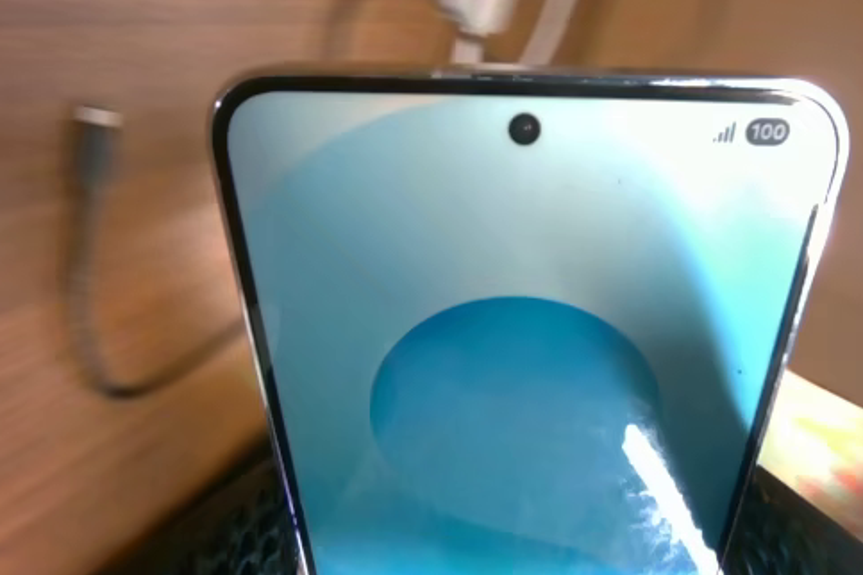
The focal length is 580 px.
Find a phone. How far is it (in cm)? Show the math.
Location: (526, 240)
Opposite edges: (252, 336), (790, 336)
Apparent size = 790 − 252 = 538 px
Physical size ≈ 6.6 cm
Depth = focal length × physical size / apparent size = 580 × 6.6 / 538 = 7.1 cm
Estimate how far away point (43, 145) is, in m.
0.21
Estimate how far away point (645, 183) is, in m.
0.06
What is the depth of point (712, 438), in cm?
7.7
